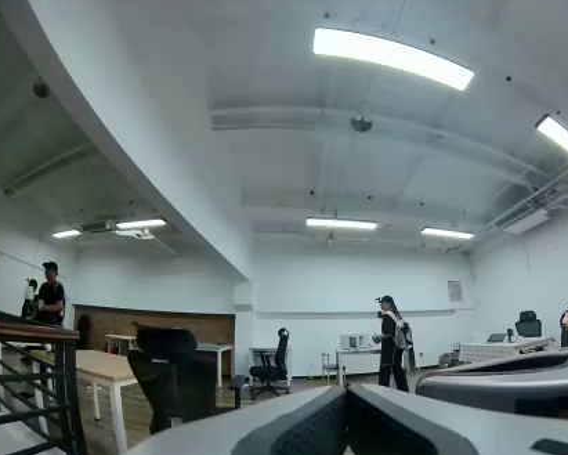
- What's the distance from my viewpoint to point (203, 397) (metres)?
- Close to 0.83 meters.
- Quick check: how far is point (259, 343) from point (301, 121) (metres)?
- ~3.71 meters
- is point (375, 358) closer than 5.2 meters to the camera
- Yes.
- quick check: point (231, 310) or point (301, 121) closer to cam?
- Point (301, 121) is closest.
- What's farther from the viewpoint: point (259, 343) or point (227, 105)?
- Point (259, 343), I'd say.
